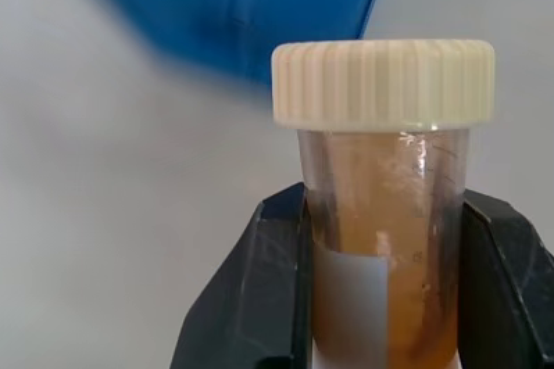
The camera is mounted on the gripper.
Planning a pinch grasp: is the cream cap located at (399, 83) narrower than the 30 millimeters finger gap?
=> yes
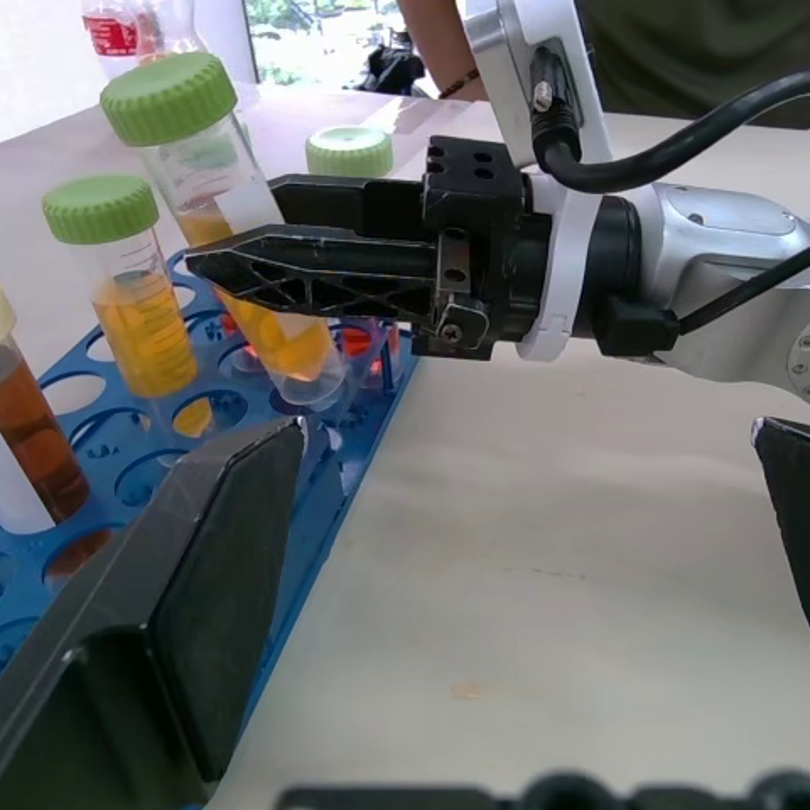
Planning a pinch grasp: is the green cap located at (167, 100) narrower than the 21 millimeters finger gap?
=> no
